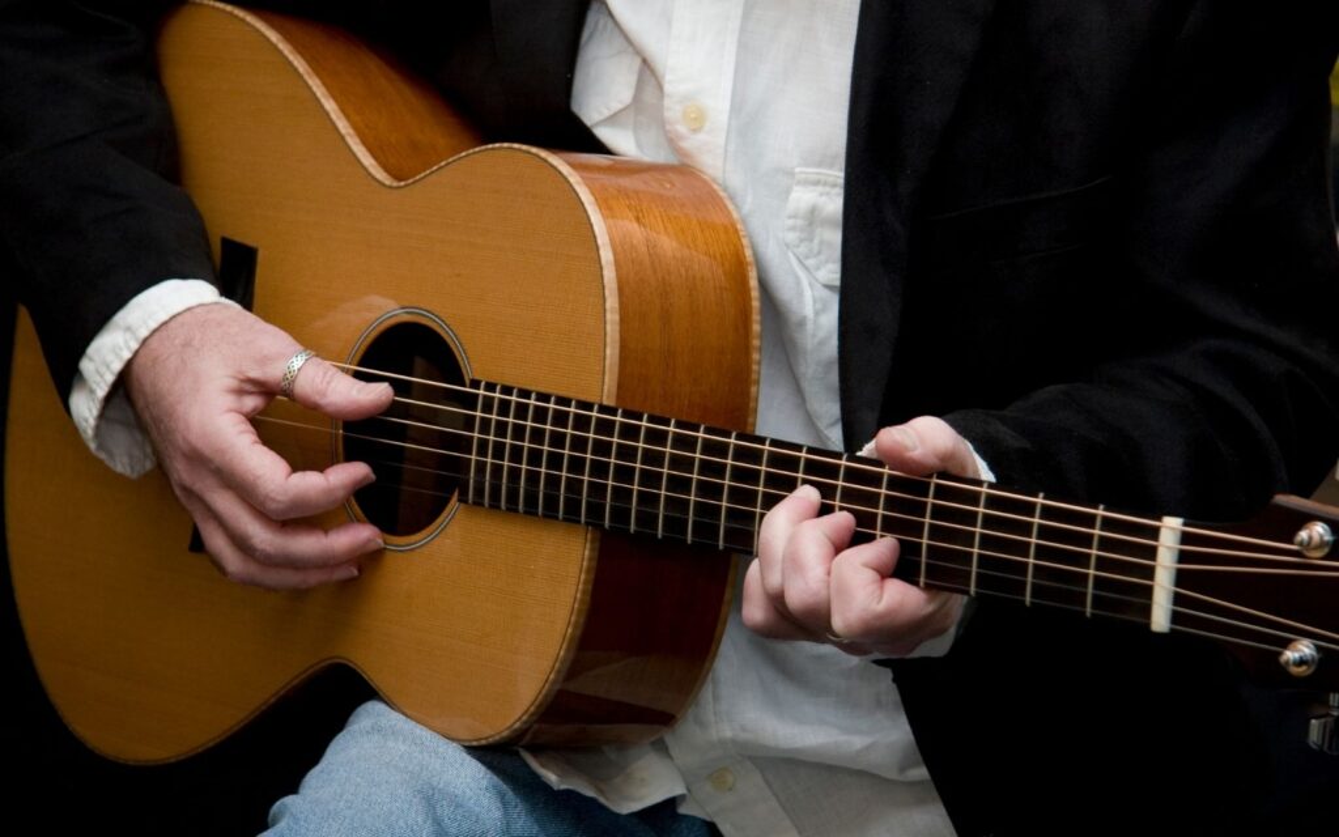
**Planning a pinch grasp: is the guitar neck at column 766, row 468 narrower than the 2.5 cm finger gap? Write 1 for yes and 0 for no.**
0

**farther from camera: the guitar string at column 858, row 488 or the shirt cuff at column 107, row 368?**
The shirt cuff

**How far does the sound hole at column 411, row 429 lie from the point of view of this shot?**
0.998 m

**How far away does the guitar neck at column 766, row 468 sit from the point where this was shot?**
0.891 m

